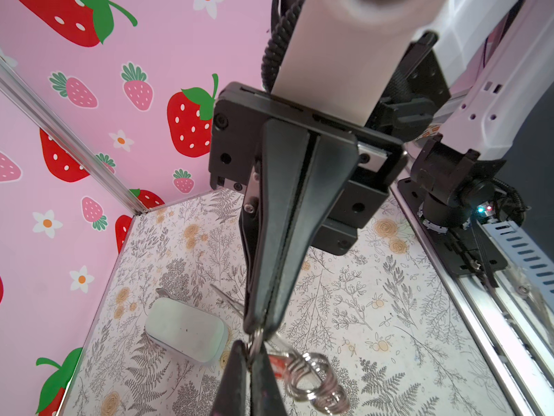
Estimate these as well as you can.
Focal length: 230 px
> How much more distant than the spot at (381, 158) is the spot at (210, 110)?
about 444 mm
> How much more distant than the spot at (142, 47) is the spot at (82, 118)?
about 78 mm
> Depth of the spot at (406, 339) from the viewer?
about 348 mm
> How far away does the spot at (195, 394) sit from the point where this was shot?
about 360 mm
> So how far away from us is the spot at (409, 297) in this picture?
about 381 mm
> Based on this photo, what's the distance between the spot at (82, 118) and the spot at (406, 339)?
about 804 mm
